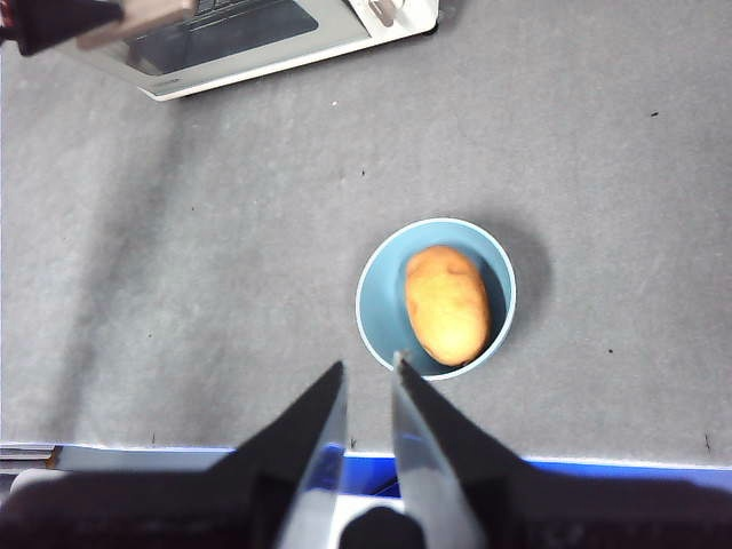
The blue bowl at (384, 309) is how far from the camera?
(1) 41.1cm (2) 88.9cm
1

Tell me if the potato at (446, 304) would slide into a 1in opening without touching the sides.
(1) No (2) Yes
1

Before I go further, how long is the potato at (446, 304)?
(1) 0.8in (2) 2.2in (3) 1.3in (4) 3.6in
4

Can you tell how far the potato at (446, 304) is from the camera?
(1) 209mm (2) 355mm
2

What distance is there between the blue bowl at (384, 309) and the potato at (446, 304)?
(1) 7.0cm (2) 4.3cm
1

